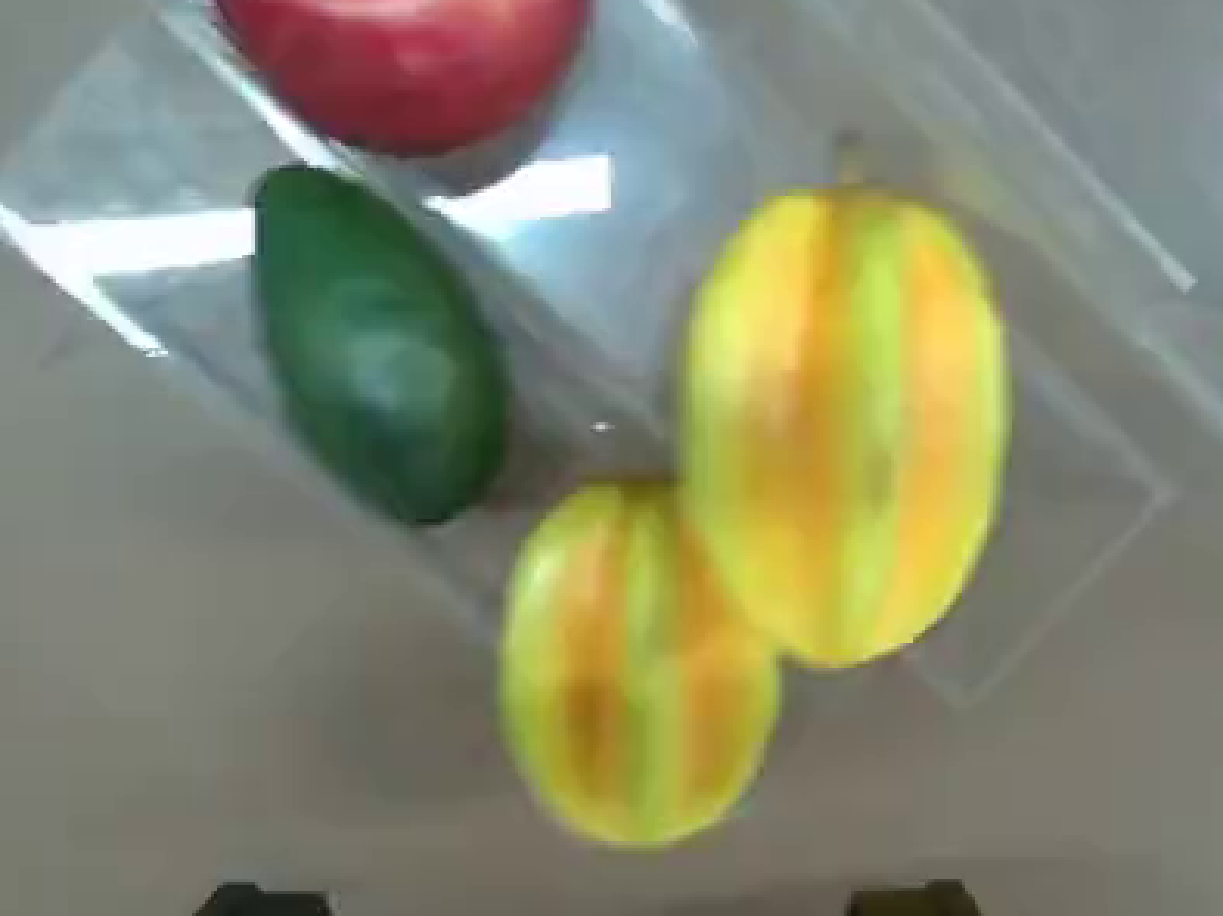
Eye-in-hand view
If the camera rolled a half turn around its lens axis, which side of the image would the green fruit at (380,343) be on, right or left?
Answer:
Right
To drag the green fruit at (380,343) toward the middle of the image, which side of it do you hold, right or left?
Answer:
Right
